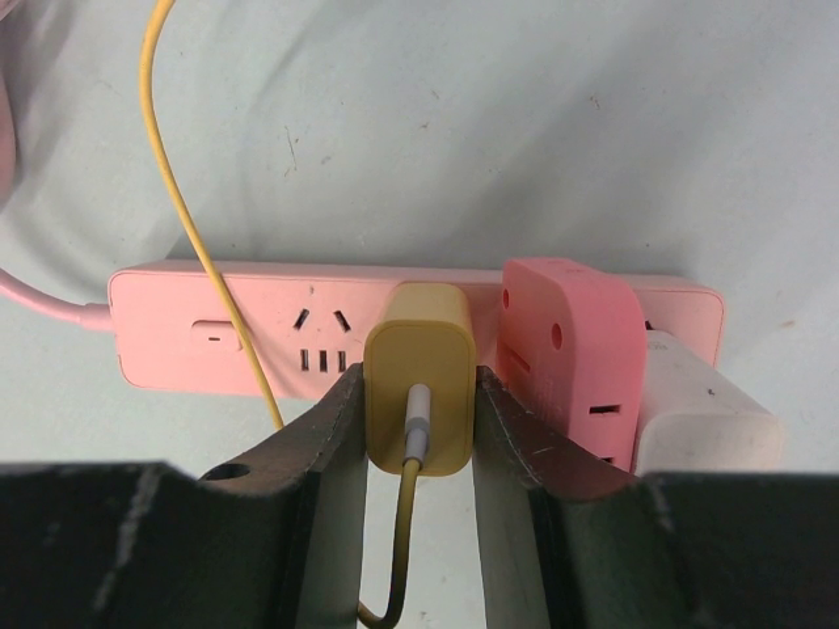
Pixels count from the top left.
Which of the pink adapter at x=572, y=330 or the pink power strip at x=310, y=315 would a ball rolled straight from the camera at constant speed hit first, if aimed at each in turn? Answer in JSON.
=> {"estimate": "the pink adapter"}
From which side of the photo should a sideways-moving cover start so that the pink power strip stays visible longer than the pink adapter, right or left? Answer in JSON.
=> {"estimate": "right"}
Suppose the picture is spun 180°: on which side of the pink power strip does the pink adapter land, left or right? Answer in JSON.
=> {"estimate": "left"}
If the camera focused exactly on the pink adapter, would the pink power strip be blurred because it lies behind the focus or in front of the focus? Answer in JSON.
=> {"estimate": "behind the focus"}
